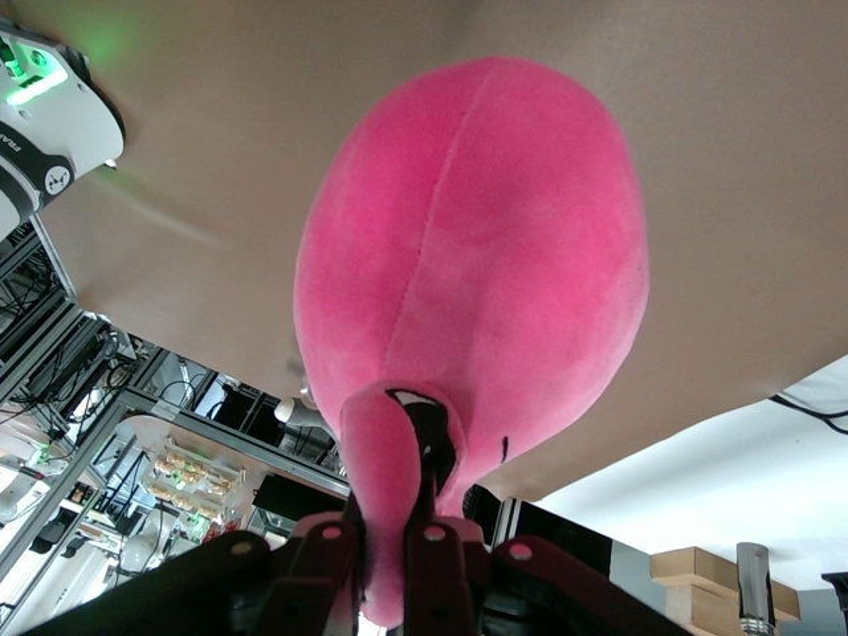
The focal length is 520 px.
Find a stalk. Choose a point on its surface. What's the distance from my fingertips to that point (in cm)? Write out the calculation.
Where the fingertips would meet: pixel (395, 517), depth ≈ 16.4 cm
Stalk: pixel (384, 530), depth ≈ 12.8 cm
Ahead = object depth − fingertip depth = 12.8 − 16.4 = -3.6 cm
Right of the fingertips ≈ 0.0 cm
Down from the fingertips ≈ -1.0 cm
Total distance = √(ahead² + right² + down²) = √((-3.6)² + 0.0² + (-1.0)²) = 3.7 cm
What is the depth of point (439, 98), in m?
0.187
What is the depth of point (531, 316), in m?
0.174
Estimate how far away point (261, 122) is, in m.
0.598
